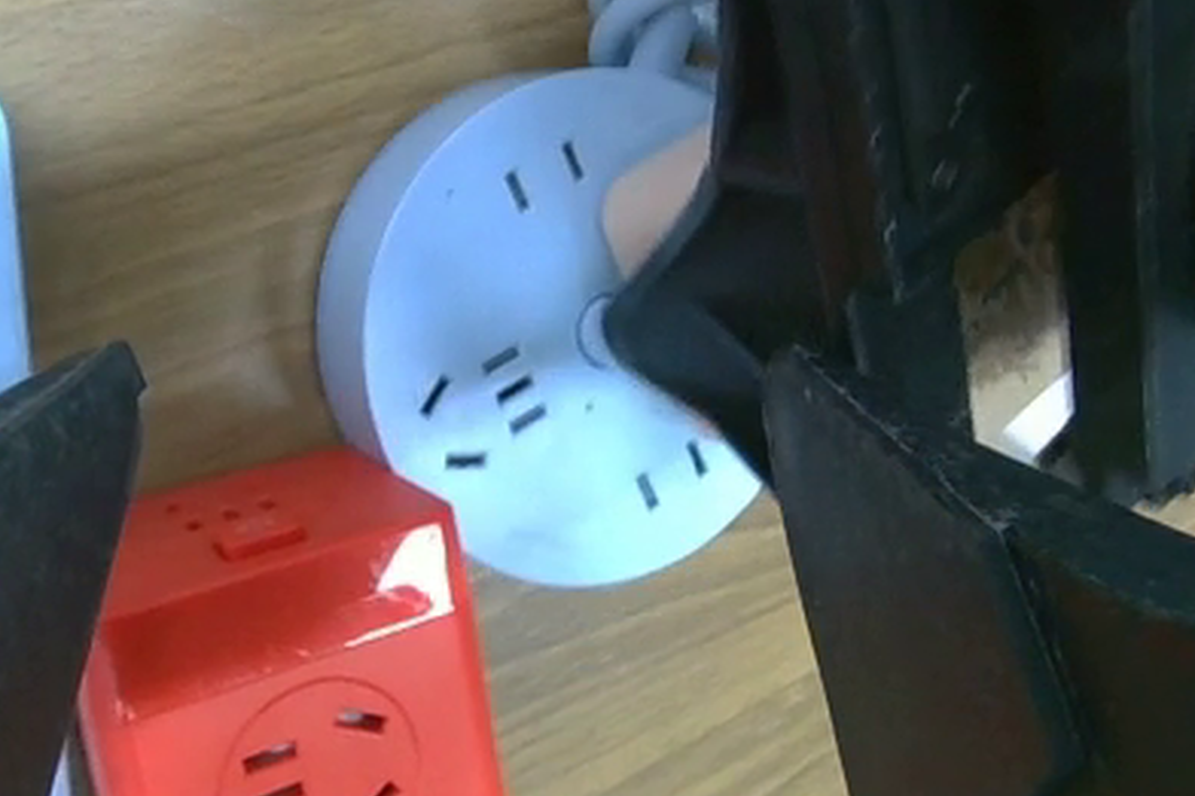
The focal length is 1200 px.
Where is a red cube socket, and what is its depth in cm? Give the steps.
Position in the image: (291, 745)
Edge pixels: (90, 752), (479, 664)
Size in the image = sqrt((479 - 90)**2 + (752 - 664)**2) = 399 px
Physical size ~ 5.8 cm
Depth = focal length * physical size / size in the image = 1200 * 5.8 / 399 = 17.4 cm
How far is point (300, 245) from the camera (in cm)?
23.4
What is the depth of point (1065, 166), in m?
0.126
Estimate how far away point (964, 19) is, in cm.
12.2
